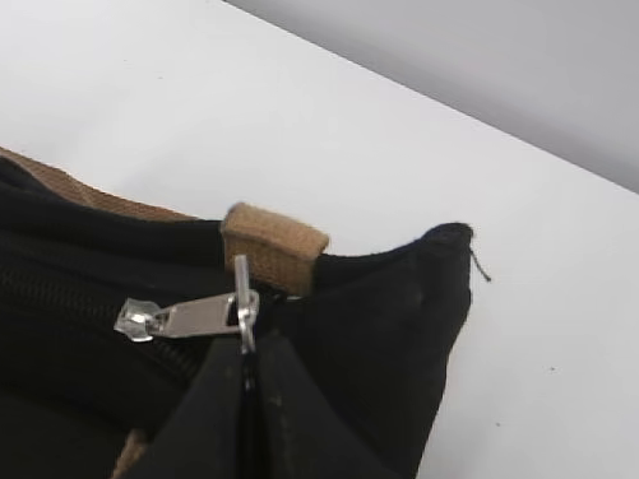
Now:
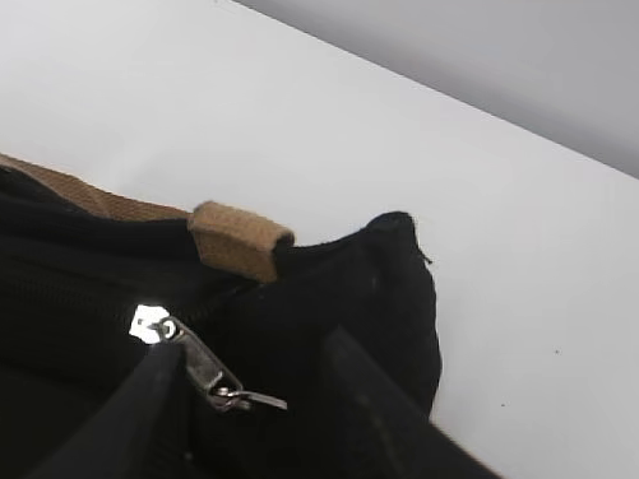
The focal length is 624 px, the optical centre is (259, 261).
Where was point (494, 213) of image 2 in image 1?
[501, 222]
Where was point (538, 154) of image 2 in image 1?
[546, 162]
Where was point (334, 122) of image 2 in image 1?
[336, 124]
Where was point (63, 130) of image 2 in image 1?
[52, 124]
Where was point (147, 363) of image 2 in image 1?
on the gripper
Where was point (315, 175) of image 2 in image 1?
[316, 178]
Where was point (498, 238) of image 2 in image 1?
[505, 248]
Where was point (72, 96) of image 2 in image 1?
[61, 89]
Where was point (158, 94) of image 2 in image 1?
[153, 90]
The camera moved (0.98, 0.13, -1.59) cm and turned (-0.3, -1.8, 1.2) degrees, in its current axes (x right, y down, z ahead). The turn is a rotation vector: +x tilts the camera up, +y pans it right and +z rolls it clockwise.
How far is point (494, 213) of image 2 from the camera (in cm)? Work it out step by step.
Match in image 1: (501, 222)
Lens distortion: small
Without the rotation = (501, 222) rotated by (0.3, 1.8, -1.2) degrees = (523, 213)
Disparity in x = 523 - 494 = 29 px
Pixels from centre = 523 - 259 = 264 px
Depth = (focal length × move right - pixels from centre × move ahead) / disparity = (624 × 0.98 - 264 × (-1.59)) / 29 = (611.52 - (-419.76)) / 29 = 1031.28 / 29 = 35.6 cm
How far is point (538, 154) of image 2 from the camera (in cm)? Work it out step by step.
Match in image 1: (546, 162)
Lens distortion: small
Without the rotation = (546, 162) rotated by (0.3, 1.8, -1.2) degrees = (568, 151)
Disparity in x = 568 - 538 = 30 px
Pixels from centre = 568 - 259 = 309 px
Depth = (focal length × move right - pixels from centre × move ahead) / disparity = (624 × 0.98 - 309 × (-1.59)) / 30 = (611.52 - (-491.31)) / 30 = 1102.83 / 30 = 36.8 cm
